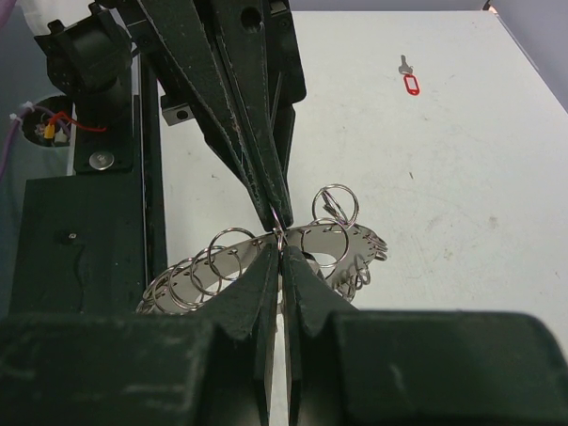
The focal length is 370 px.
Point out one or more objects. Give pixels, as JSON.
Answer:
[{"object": "keyring", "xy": [327, 242]}]

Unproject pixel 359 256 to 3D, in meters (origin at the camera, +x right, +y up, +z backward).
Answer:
(0.039, -0.022, -0.191)

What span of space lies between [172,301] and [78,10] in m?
0.35

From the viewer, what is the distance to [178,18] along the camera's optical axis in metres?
0.14

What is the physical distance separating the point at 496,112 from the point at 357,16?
0.32 m

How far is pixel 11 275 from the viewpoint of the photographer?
39.5 centimetres

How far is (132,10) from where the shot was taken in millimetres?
151

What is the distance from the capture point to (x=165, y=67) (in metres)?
0.18

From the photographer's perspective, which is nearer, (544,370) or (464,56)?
(544,370)

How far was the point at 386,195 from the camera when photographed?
1.678 feet

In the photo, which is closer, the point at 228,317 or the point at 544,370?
the point at 544,370

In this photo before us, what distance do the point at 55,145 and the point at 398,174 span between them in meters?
0.47

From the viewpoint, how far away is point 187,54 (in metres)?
0.14

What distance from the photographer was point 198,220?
1.499ft

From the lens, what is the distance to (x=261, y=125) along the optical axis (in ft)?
0.48

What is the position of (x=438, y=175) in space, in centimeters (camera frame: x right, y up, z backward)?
(22.8, 5.5, -54.1)

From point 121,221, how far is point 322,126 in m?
0.31

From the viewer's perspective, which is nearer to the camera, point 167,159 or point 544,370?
point 544,370
